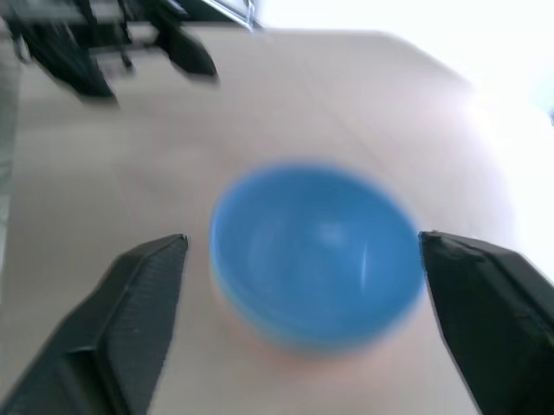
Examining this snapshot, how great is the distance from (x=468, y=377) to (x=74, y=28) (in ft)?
0.910

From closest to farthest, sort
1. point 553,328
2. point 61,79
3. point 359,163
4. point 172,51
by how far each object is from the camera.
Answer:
point 553,328
point 61,79
point 172,51
point 359,163

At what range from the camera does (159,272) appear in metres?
0.081

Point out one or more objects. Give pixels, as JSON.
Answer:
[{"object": "blue bowl", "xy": [316, 251]}]

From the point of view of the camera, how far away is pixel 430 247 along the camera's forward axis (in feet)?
0.303

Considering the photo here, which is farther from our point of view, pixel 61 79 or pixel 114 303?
pixel 61 79

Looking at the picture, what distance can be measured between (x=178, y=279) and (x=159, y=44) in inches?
9.63

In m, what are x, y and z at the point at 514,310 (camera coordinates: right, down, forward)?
(0.046, 0.020, 0.063)

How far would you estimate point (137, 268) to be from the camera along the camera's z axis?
0.073 m

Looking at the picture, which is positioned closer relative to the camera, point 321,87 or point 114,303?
point 114,303

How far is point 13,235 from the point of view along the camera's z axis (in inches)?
10.74

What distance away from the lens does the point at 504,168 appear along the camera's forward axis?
0.473 meters

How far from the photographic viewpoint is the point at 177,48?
276mm

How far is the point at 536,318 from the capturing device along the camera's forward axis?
6.0 centimetres

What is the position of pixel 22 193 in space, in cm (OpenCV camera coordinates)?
(-22.5, -1.3, 30.4)

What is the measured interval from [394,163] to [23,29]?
38.5 cm

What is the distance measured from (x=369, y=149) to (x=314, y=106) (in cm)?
11.3

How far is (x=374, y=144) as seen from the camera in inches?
18.07
